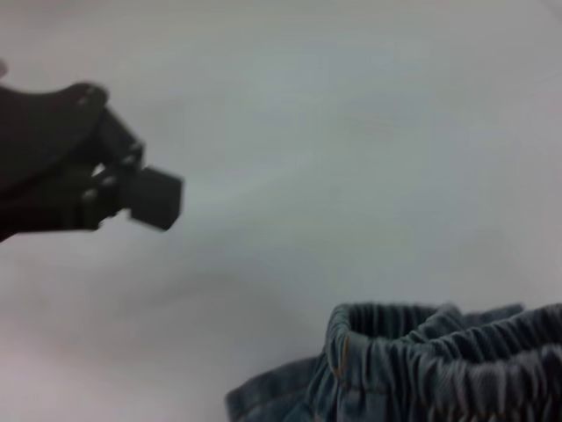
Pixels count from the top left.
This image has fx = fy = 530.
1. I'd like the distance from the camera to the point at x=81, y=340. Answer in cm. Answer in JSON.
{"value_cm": 31.0}
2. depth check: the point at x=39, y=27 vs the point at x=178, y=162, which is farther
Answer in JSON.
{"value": "point at x=39, y=27"}
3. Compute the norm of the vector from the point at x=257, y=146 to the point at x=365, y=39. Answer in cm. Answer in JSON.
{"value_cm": 13.9}
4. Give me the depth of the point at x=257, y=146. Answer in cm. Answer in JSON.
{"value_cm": 38.7}
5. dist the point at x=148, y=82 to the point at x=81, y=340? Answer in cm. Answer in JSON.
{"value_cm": 22.2}
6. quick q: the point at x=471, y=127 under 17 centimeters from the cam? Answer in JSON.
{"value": false}
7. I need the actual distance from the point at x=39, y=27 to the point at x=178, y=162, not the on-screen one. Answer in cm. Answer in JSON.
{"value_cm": 22.9}
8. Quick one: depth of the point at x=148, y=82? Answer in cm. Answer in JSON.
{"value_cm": 43.9}
